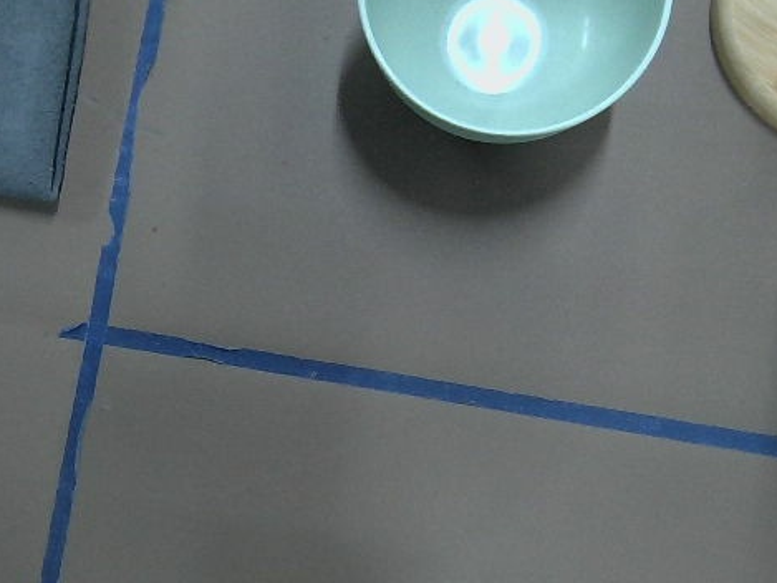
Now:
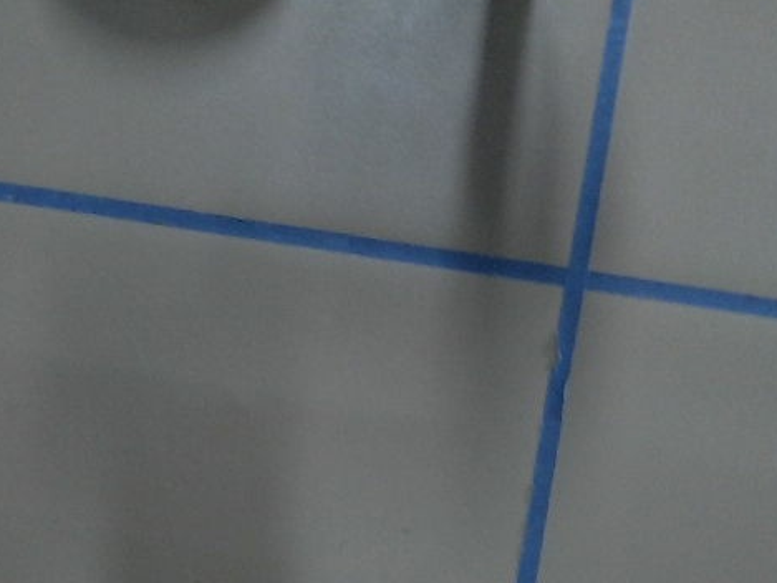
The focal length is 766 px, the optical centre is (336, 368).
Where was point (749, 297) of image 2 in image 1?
out of view
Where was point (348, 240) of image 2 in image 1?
[658, 420]
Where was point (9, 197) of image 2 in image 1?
[311, 373]
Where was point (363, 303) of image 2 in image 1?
[674, 484]
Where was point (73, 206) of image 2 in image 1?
[377, 382]
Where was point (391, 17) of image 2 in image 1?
[703, 194]
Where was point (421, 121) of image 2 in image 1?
[734, 300]
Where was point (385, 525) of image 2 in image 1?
out of view
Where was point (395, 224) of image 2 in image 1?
[707, 404]
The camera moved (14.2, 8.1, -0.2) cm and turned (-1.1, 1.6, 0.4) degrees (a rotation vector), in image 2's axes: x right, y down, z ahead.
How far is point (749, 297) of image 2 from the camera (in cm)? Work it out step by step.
In image 1: out of view, so can't triangulate
Estimated depth ≈ 37.8 cm
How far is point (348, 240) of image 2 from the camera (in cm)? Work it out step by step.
In image 1: (658, 420)
Lens distortion: small
With the camera's turn undone = (658, 420) rotated by (1.1, -1.6, -0.4) degrees = (633, 403)
Disparity in x = 633 - 348 = 285 px
Pixels from centre = 633 - 336 = 297 px
Depth = (focal length · move right - pixels from centre · move ahead) / disparity = (766 · 14.2 - 297 · (-0.2)) / 285 = (10877.2 - (-59.4)) / 285 = 10936.6 / 285 = 38.4 cm
